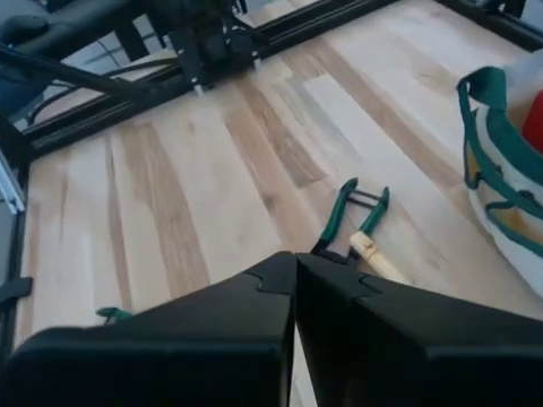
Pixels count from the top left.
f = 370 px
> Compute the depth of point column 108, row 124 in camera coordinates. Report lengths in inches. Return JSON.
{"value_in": 23.7}
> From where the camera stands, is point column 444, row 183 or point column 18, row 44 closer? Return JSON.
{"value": "point column 444, row 183"}
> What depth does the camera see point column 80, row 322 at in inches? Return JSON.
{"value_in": 15.5}
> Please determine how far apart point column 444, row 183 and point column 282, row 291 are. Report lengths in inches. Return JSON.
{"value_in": 15.0}
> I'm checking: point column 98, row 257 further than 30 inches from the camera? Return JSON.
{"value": false}
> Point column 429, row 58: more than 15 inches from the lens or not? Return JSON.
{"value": true}
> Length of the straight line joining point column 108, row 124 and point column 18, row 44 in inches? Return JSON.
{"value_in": 12.7}
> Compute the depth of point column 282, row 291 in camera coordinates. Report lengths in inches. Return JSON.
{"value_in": 2.7}
